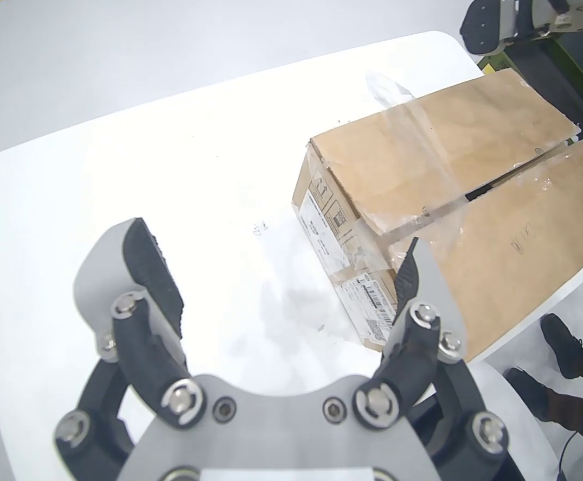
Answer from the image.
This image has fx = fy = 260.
State how much farther from the camera the spot at pixel (53, 69) is than the spot at pixel (327, 309). Measure in cm.
Answer: 69
State how much farther from the camera the spot at pixel (74, 108) is than the spot at pixel (33, 303). Measure in cm.
Answer: 72
State how much farther from the camera the spot at pixel (334, 141) is than the spot at pixel (185, 417). Measure in cm.
Answer: 19
Could you estimate how far the spot at pixel (125, 206) is from the camera, in cm?
Answer: 37
